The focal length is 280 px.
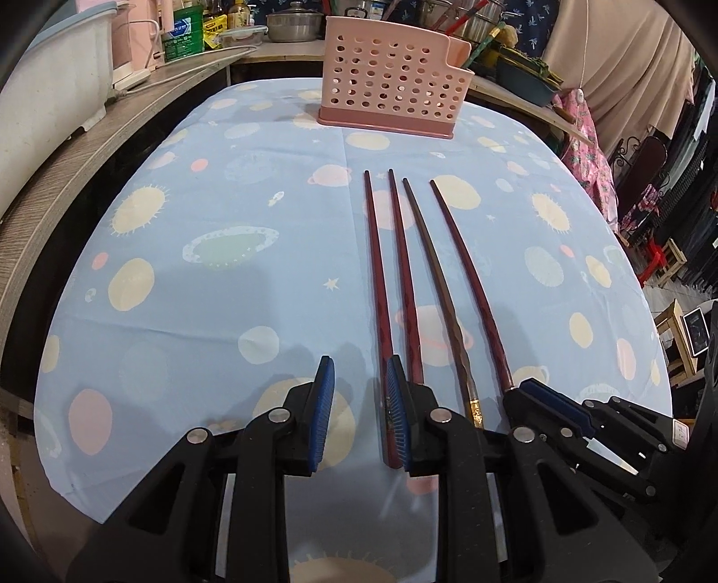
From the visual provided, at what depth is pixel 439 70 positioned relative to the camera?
0.240 metres

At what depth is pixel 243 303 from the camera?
164 millimetres

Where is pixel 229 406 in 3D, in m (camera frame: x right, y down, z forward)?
(-0.072, 0.063, 0.130)

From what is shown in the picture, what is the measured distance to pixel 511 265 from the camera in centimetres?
21.2

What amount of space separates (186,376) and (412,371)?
0.133 metres

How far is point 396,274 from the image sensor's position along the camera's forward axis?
190mm

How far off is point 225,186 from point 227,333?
0.146m

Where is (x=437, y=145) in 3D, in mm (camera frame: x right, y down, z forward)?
(98, -184, 305)

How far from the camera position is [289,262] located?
18.4 cm

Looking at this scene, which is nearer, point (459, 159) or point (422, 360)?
point (422, 360)

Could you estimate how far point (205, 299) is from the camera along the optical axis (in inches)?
6.33

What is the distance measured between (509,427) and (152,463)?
0.708 ft

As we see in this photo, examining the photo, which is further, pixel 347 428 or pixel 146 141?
pixel 146 141

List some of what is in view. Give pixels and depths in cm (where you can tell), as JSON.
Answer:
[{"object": "pink perforated holder", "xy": [390, 85], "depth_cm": 25.9}, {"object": "brown chopstick", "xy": [437, 278], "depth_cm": 19.0}, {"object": "tablecloth", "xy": [202, 314], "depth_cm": 15.5}, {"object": "white tub", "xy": [45, 90]}]

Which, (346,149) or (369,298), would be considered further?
(346,149)

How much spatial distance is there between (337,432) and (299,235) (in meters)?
0.138

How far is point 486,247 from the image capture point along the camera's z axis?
218 millimetres

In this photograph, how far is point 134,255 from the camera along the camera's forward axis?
16.9 cm
